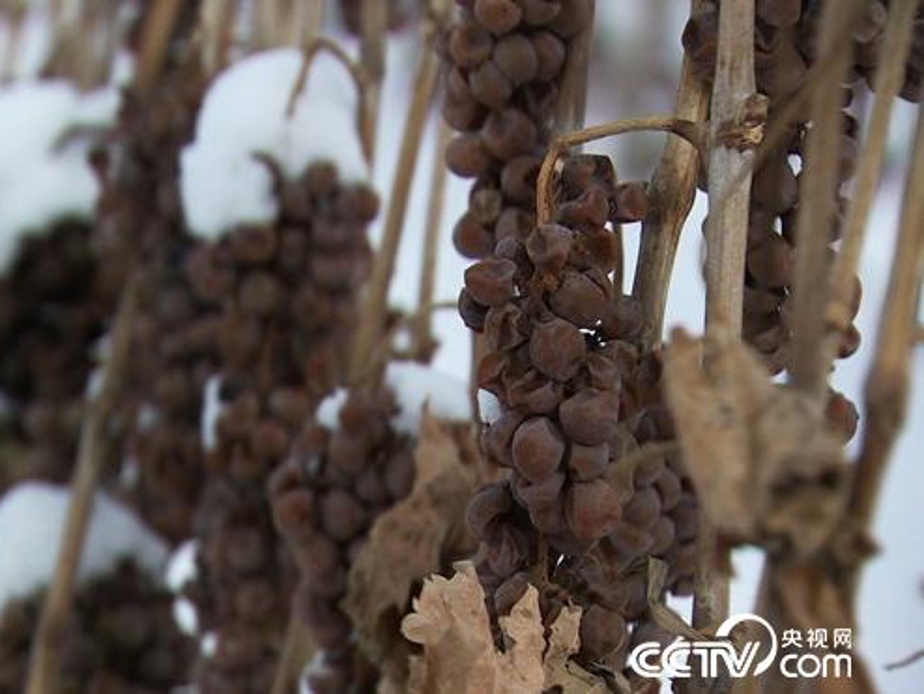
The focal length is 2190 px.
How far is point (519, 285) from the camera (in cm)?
48.8
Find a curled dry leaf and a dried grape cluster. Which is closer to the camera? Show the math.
Curled dry leaf: at (412, 543), depth: about 58.1 cm
Dried grape cluster: at (573, 421), depth: about 47.8 cm
Compare the depths: 47.8 < 58.1
Closer to the camera: dried grape cluster
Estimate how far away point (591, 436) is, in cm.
47.7
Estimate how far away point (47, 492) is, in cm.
80.0
